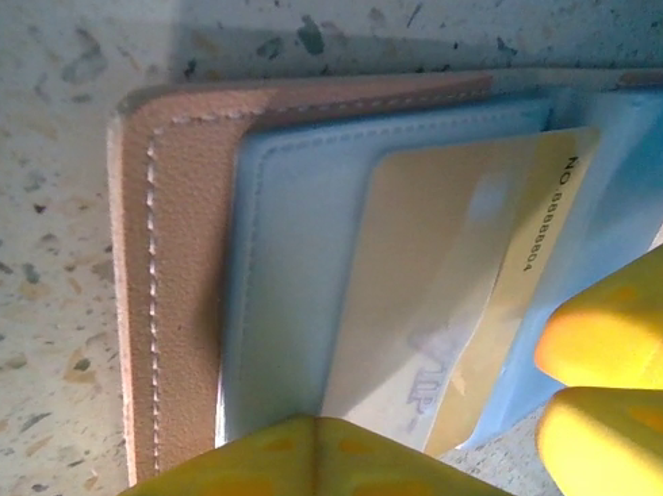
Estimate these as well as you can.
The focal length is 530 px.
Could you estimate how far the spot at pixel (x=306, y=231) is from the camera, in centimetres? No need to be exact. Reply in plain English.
Relative to the camera, the spot at pixel (x=306, y=231) sits at a depth of 7 cm.
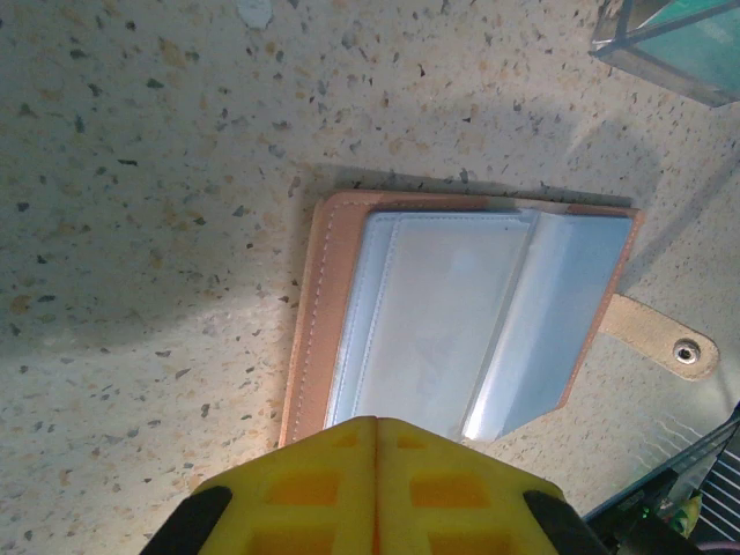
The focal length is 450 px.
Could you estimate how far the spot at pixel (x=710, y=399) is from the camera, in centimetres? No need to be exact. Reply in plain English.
Relative to the camera, the spot at pixel (x=710, y=399) sits at a depth of 45 cm.
